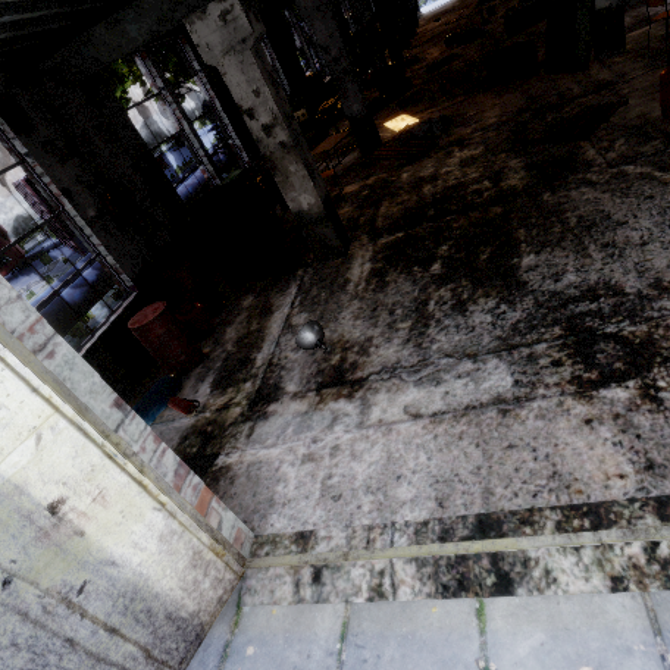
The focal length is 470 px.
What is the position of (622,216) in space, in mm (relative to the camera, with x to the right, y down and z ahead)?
(3577, -1464, 5717)

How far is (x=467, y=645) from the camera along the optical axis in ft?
9.63

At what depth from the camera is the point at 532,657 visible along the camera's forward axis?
2736 millimetres

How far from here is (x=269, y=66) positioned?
705 cm

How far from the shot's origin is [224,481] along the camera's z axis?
16.5 feet

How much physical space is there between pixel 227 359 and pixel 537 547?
16.9 ft

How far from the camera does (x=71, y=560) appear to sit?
293 cm

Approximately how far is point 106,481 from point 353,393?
2.77m

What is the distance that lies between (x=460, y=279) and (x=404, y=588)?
3.96 meters

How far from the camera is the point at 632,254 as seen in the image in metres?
5.08

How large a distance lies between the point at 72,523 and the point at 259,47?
6554 millimetres

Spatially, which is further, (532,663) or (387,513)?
(387,513)

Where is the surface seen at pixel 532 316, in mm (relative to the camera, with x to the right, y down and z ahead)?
(2145, -194, 4987)

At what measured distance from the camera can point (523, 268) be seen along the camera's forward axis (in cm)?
575

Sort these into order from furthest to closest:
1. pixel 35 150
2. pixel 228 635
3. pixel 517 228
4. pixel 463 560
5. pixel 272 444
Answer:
pixel 35 150
pixel 517 228
pixel 272 444
pixel 228 635
pixel 463 560

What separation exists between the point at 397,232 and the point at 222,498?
527cm

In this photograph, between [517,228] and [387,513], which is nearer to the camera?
[387,513]

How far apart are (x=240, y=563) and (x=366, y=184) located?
8940mm

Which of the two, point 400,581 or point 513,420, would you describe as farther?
point 513,420

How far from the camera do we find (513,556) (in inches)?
125

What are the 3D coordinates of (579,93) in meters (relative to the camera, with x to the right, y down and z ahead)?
(5.14, -5.05, 9.77)

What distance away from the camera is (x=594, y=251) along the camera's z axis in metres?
5.41

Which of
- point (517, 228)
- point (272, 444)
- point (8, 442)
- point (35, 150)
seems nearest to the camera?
point (8, 442)
